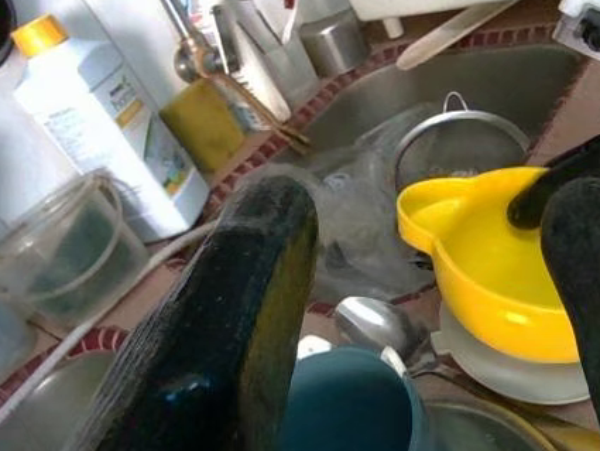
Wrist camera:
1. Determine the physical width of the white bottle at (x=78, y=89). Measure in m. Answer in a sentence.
The real-world width of the white bottle at (x=78, y=89) is close to 0.09 m.
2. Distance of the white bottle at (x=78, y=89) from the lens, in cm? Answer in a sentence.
The white bottle at (x=78, y=89) lies at roughly 48 cm from the camera.
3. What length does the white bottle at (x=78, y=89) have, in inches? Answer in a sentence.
The longest visible dimension of the white bottle at (x=78, y=89) is 9 in.
